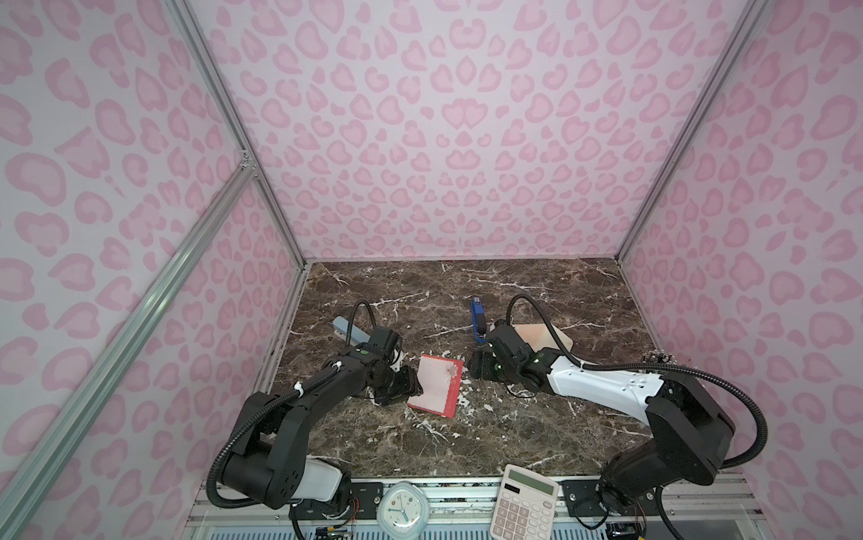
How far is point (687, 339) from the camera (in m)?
0.96
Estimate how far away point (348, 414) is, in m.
0.88
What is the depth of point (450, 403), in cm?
88.5
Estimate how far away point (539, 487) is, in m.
0.73
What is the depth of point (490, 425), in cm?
85.7
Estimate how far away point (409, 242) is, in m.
1.21
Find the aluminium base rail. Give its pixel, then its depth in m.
(459, 502), 0.753 m
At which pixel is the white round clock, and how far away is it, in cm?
(403, 509), 71.3 cm
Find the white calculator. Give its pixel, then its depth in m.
(525, 507), 0.721 m
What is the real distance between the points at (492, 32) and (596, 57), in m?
0.25
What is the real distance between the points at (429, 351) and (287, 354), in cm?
42.0
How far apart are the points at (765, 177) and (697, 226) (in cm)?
20.4
